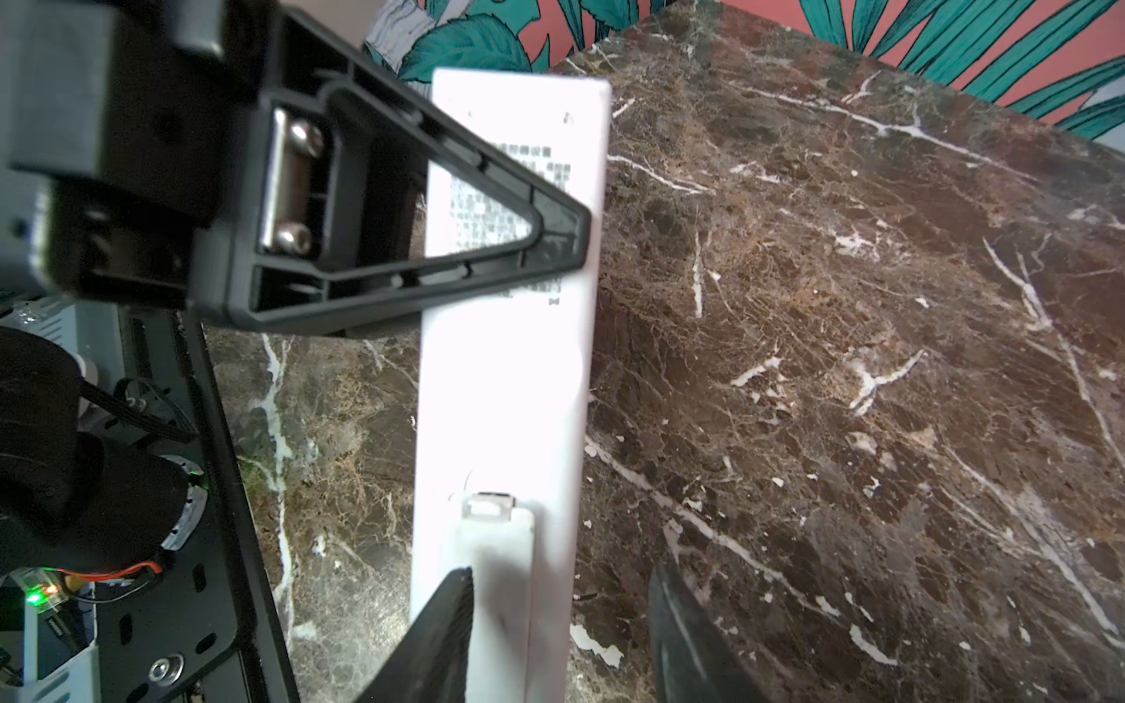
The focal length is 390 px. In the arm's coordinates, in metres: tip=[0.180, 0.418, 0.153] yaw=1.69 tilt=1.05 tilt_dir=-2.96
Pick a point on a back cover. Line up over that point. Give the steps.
Back cover: pixel (502, 566)
Where the gripper would land: (560, 595)
Offset right in the picture: about -0.014 m
Offset up in the picture: about 0.006 m
Picture right, in the arm's axes = (cos(yaw), sin(yaw)) = (cos(1.69), sin(1.69)) = (-0.119, 0.993)
Picture up, in the arm's axes = (-sin(yaw), cos(yaw)) = (-0.993, -0.119)
Move = offset right * picture right + offset up * picture up = -0.014 * (-0.119, 0.993) + 0.006 * (-0.993, -0.119) = (-0.004, -0.015) m
Goal = tip + move = (0.180, 0.418) + (-0.004, -0.015) = (0.176, 0.403) m
Length of the move = sqrt((-0.004)^2 + (-0.015)^2) = 0.016 m
Already lined up (within 0.02 m)? 0.016 < 0.02, so yes
